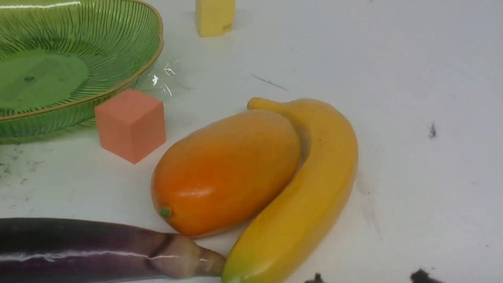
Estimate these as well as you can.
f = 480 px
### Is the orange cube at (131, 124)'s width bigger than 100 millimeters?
No.

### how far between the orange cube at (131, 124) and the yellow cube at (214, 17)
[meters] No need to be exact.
Approximately 0.21 meters.

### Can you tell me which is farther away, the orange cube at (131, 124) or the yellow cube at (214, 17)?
The yellow cube.

